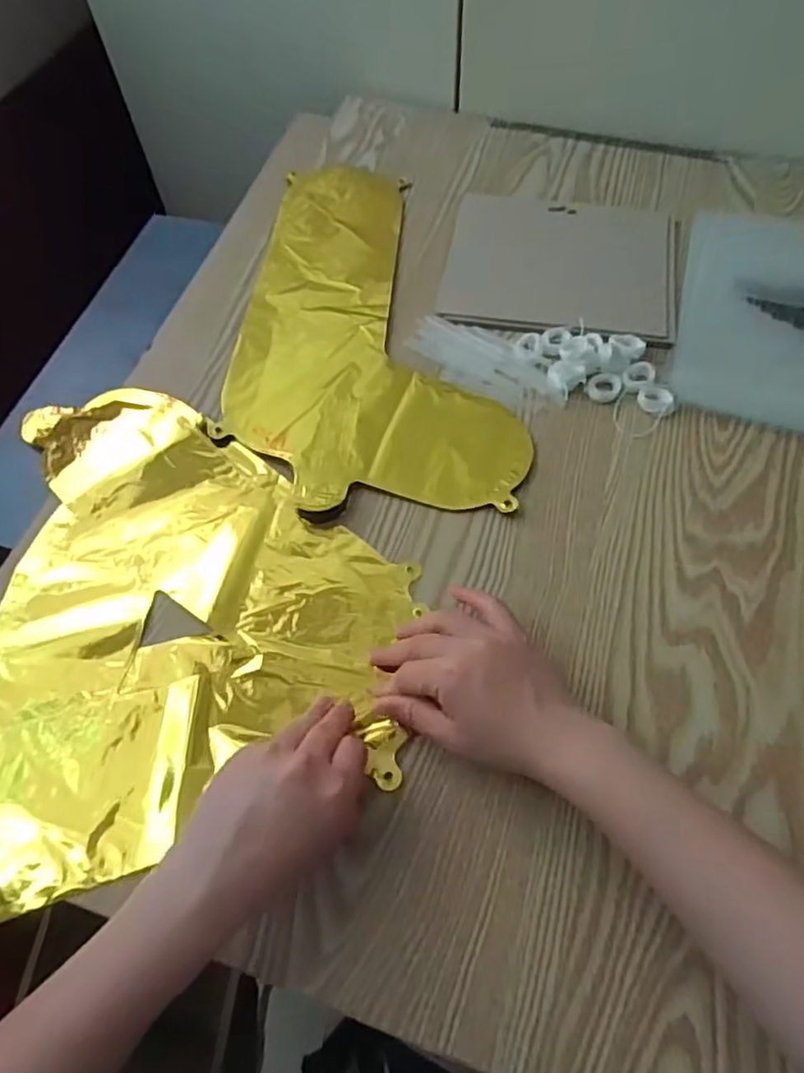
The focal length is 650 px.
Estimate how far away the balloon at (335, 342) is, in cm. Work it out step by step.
Edge pixels: (328, 166), (328, 513)
Physical span ~ 30.4 cm
Span in pixels = 513 - 166 = 347 px
Distance = focal length * physical span / span in pixels = 650 * 30.4 / 347 = 56.9 cm
